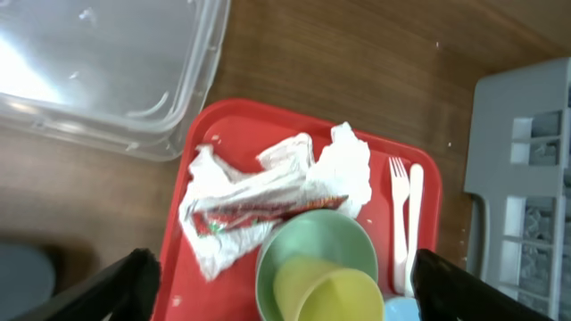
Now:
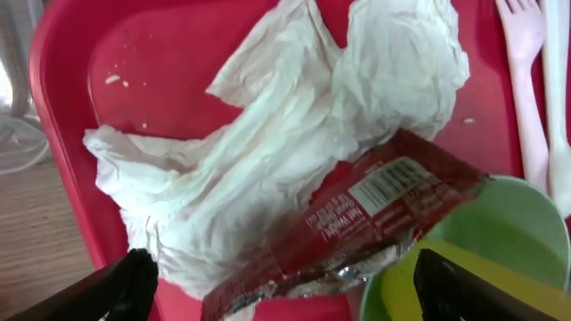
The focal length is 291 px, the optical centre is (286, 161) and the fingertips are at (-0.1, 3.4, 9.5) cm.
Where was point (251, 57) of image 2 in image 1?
[277, 152]
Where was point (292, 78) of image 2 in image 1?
[291, 167]
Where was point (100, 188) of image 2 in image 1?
[190, 168]
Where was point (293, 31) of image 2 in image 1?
[299, 149]
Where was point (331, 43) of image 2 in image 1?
[312, 158]
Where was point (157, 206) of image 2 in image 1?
[213, 189]
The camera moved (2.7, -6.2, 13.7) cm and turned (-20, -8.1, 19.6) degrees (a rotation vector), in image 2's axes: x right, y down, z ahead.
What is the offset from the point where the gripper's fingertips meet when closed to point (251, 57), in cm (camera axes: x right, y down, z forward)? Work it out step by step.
In image 1: (277, 152)
Lens distortion: small
Corrected for the turn = (277, 152) rotated by (20, 8.1, -19.6) degrees = (298, 43)
Shift in x = 298 - 251 = 47 px
Pixels from centre = 298 - 286 = 12 px
Depth = (focal length * move right - pixels from centre * move ahead) / shift = (291 * 2.7 - 12 * 13.7) / 47 = (785.7 - 164.4) / 47 = 621.3 / 47 = 13.2 cm
Right of the camera = (x - centre x) * depth / focal length = (251 - 286) * 13.2 / 291 = -1.6 cm
Down from the camera = (y - centre y) * depth / focal length = (57 - 161) * 13.2 / 291 = -4.7 cm
Offset = (right, down, depth) - fingertips = (-1.6, -4.7, 13.2) - (-0.1, 3.4, 9.5) = (-1.5, -8.1, 3.7) cm
Would closing now pinch that exact spot? no
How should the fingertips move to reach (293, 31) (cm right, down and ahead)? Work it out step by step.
In image 1: (299, 149)
Lens distortion: small
Corrected for the turn = (299, 149) rotated by (20, 8.1, -19.6) degrees = (319, 30)
Shift in x = 319 - 293 = 26 px
Pixels from centre = 319 - 286 = 33 px
Depth = (focal length * move right - pixels from centre * move ahead) / shift = (291 * 2.7 - 33 * 13.7) / 26 = (785.7 - 452.1) / 26 = 333.6 / 26 = 12.8 cm
Right of the camera = (x - centre x) * depth / focal length = (293 - 286) * 12.8 / 291 = 0.3 cm
Down from the camera = (y - centre y) * depth / focal length = (31 - 161) * 12.8 / 291 = -5.7 cm
Offset = (right, down, depth) - fingertips = (0.3, -5.7, 12.8) - (-0.1, 3.4, 9.5) = (0.4, -9.1, 3.3) cm
Would closing now pinch that exact spot? no
